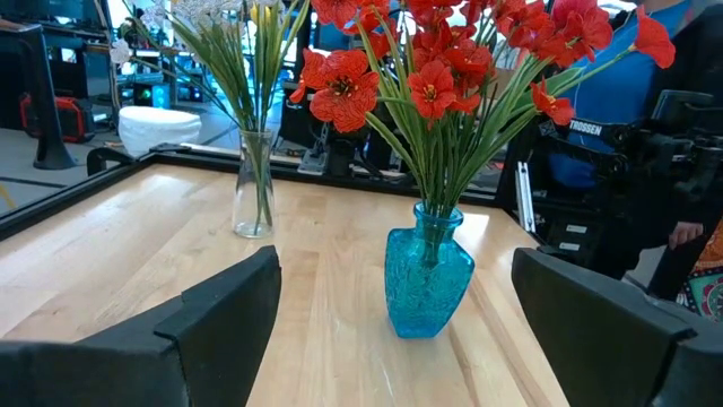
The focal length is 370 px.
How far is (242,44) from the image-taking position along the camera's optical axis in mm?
427

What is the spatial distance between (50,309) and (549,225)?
0.892 metres

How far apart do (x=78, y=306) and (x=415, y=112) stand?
1.130 feet

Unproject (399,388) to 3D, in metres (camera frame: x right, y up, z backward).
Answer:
(0.029, -0.150, -0.303)

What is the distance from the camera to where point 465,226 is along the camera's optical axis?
2.172ft

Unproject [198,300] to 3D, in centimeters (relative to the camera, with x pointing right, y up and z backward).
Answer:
(-3.3, -1.8, -7.2)

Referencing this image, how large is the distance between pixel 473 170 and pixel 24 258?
1.516ft

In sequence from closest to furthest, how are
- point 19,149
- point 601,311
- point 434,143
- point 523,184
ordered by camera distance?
1. point 601,311
2. point 434,143
3. point 523,184
4. point 19,149

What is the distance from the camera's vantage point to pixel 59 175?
2.705 m

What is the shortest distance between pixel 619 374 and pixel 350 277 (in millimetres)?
387

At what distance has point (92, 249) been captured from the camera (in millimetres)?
416

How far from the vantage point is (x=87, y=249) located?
1.359 feet

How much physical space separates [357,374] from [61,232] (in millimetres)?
398

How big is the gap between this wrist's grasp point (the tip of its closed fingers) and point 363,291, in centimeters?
32.5

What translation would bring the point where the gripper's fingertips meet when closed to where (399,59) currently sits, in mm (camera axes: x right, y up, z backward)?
(12, 111, -119)

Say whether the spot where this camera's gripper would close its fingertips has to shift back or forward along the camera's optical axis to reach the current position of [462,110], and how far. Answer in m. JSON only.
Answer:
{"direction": "forward", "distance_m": 0.129}

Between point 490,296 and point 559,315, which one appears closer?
point 559,315

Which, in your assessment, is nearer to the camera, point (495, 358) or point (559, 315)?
point (559, 315)

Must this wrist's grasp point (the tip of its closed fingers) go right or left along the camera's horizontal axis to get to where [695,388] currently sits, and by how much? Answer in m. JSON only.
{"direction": "right", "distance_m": 0.040}

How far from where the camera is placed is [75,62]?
337.8cm

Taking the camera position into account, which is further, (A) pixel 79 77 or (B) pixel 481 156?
(A) pixel 79 77

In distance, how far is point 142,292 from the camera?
14.26 inches

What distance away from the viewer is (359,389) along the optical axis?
0.296 metres

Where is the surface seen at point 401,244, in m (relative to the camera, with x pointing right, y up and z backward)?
(0.034, -0.034, -0.334)

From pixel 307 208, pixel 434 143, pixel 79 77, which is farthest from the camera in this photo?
pixel 79 77

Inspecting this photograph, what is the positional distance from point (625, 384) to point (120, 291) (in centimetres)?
41.4

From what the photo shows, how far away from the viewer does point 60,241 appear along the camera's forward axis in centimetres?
42.0
